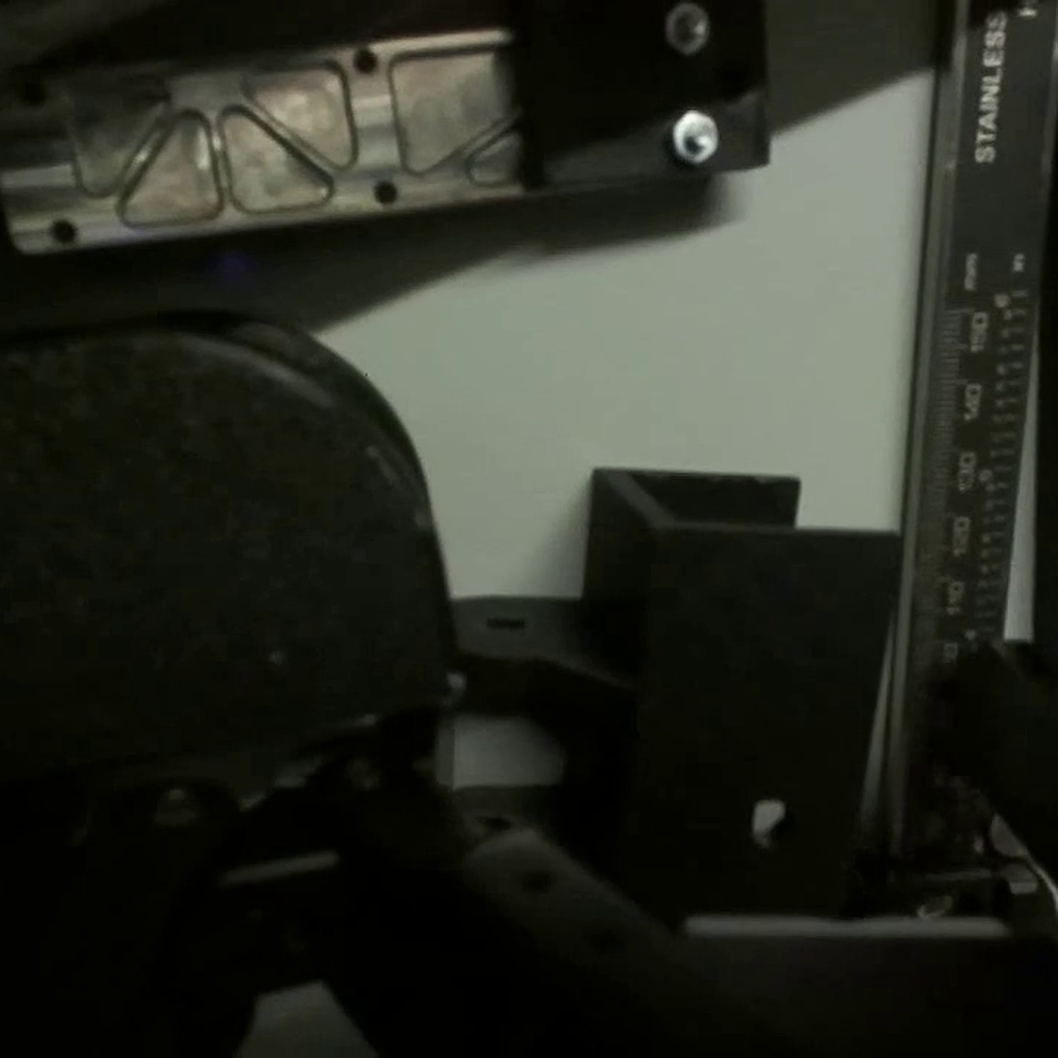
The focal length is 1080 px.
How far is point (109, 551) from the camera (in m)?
0.11
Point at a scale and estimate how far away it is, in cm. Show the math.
Pixel: (997, 90)
Endpoints: (911, 421), (1024, 432)
Span in the image = sqrt((1024 - 911)**2 + (432 - 421)**2) = 114 px
Physical span ~ 1.7 cm
Depth = focal length * physical span / span in the image = 1080 * 1.7 / 114 = 16.1 cm
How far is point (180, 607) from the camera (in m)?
0.11
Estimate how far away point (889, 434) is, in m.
0.17
